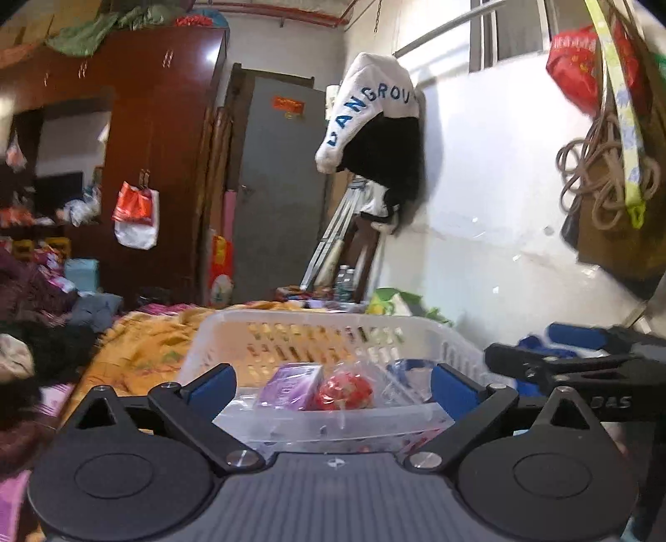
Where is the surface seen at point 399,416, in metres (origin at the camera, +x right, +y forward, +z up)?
(0.045, 0.195, -0.080)

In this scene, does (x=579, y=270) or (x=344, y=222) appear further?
(x=344, y=222)

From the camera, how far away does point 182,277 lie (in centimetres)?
217.6

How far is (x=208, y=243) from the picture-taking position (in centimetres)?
233.6

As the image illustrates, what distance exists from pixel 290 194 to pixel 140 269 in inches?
55.13

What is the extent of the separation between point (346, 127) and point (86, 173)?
2.506 meters

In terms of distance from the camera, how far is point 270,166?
2.444 metres

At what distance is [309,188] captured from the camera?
8.611 feet

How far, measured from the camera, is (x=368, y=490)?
0.049 m

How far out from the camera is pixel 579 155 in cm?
41.4

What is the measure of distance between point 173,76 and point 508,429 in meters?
2.620

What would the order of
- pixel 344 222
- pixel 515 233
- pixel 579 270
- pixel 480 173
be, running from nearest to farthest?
1. pixel 579 270
2. pixel 515 233
3. pixel 480 173
4. pixel 344 222

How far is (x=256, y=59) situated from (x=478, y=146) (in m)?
2.446

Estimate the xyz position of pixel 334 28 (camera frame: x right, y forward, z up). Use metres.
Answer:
(0.014, 2.285, 2.722)

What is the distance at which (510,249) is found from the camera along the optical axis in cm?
83.9

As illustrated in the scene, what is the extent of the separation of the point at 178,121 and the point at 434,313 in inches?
84.92

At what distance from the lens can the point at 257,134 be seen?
2.312 meters

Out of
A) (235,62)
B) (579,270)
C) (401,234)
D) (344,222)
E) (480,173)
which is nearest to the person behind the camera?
(579,270)

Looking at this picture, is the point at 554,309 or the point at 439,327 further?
the point at 554,309

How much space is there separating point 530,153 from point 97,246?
2662mm

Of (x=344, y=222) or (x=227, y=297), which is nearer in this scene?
(x=344, y=222)

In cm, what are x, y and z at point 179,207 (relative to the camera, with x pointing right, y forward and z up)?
(-112.9, 202.7, 65.6)

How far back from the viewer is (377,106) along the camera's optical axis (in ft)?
3.536
